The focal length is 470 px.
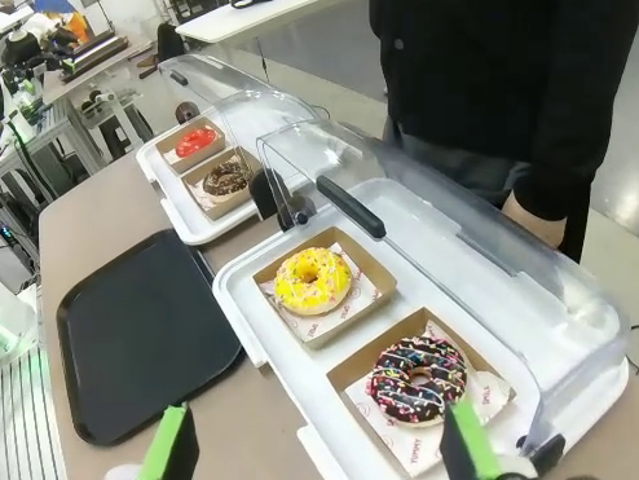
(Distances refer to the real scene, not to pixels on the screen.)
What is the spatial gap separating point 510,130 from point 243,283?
39.8 centimetres

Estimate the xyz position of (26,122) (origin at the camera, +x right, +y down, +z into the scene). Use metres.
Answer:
(-1.310, -0.553, 1.770)

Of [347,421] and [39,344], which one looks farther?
[39,344]

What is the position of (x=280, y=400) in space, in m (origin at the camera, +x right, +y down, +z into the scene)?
(-0.042, 0.173, 0.482)

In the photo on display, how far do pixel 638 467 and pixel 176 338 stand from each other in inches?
22.00

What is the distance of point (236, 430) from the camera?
46.8cm

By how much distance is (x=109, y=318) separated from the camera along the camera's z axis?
2.157 ft

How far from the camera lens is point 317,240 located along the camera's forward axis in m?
0.610

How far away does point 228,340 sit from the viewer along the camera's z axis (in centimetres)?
56.2

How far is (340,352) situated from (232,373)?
5.21 inches

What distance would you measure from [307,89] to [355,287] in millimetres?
2703

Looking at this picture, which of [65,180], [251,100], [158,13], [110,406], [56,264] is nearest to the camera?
[110,406]

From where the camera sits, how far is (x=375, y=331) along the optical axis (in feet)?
1.669

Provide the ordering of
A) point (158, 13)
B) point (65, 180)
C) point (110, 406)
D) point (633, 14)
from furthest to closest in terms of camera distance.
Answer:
1. point (158, 13)
2. point (65, 180)
3. point (110, 406)
4. point (633, 14)

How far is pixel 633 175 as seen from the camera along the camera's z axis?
5.113 ft

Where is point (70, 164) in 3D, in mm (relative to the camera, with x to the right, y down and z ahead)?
(-1312, -416, 2212)

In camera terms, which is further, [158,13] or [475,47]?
[158,13]

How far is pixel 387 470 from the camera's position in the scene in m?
0.389

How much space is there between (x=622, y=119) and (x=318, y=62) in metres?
2.190

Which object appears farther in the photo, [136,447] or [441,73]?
[441,73]

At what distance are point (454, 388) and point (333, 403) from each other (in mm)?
130

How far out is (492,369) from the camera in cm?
40.9

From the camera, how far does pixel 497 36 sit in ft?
1.491
